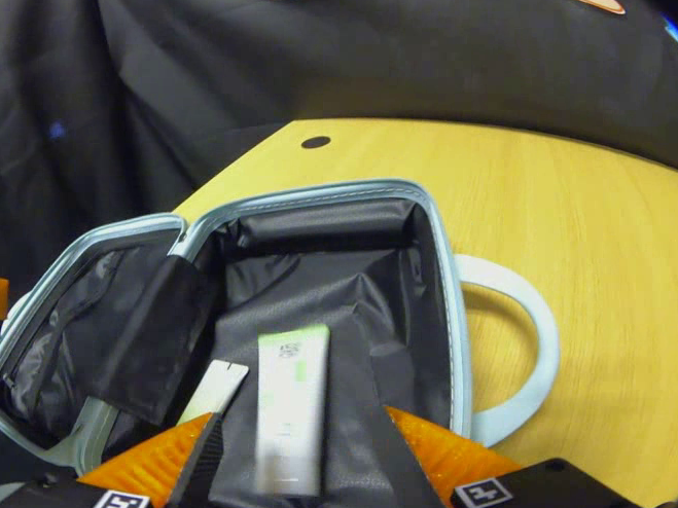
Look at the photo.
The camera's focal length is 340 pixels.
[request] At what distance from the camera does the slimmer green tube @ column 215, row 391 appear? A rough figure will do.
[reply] 0.22m
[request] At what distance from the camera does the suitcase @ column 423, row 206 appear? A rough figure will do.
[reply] 0.27m
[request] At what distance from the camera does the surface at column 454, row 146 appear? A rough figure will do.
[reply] 0.50m
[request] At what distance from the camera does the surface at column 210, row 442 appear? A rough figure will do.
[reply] 0.10m
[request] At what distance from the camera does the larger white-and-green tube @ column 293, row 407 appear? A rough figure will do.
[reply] 0.19m
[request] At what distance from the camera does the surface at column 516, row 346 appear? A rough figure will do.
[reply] 0.23m
